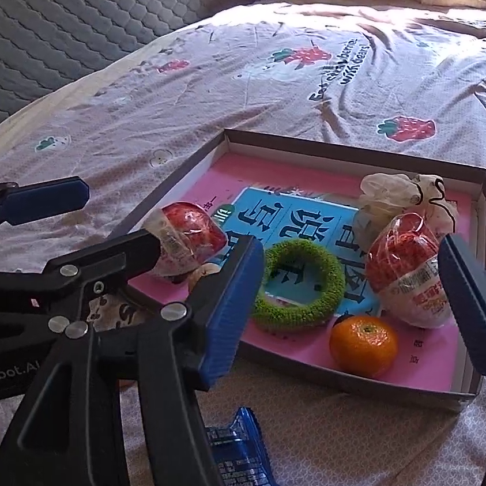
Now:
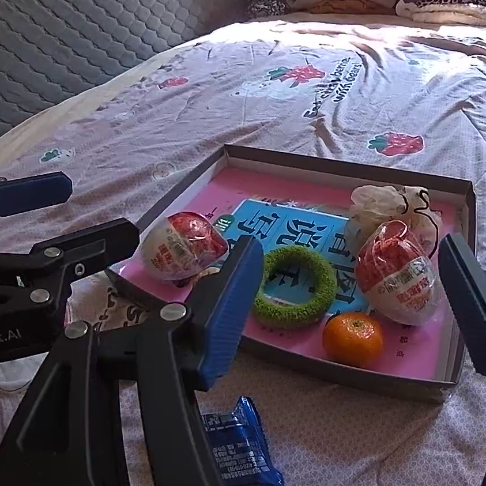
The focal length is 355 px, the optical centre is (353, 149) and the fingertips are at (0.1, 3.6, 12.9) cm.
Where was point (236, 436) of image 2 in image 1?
[235, 453]
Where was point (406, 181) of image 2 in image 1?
[419, 169]
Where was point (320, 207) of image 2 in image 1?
[326, 196]
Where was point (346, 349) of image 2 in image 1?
[355, 357]
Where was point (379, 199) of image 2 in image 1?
[391, 189]
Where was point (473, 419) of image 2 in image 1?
out of view
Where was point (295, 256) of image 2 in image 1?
[299, 250]
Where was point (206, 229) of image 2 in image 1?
[203, 222]
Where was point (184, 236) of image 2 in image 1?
[179, 229]
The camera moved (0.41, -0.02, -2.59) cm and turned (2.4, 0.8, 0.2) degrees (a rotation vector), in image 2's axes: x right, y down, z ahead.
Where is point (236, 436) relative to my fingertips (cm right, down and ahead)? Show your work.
In image 1: (235, 453)
Lens distortion: too large to triangulate
Estimated depth ~ 14.5 cm
Right of the camera ~ -6.7 cm
Down from the camera ~ 16.5 cm
From the fingertips = (right, down, depth) - fingertips = (-6.7, 16.5, 14.5) - (0.1, 3.6, 12.9) = (-6.8, 12.9, 1.6) cm
Between the fingers? no
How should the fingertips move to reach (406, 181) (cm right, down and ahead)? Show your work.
In image 1: (419, 169)
Lens distortion: small
Without the rotation = (419, 169) rotated by (-2.4, -0.8, -0.2) degrees = (414, 184)
Parallax in x = 414 - 406 = 8 px, too small to triangulate
Estimated depth ~ 37.4 cm
Right of the camera ~ 5.7 cm
Down from the camera ~ 3.5 cm
From the fingertips = (right, down, depth) - fingertips = (5.7, 3.5, 37.4) - (0.1, 3.6, 12.9) = (5.6, -0.1, 24.5) cm
Between the fingers? no
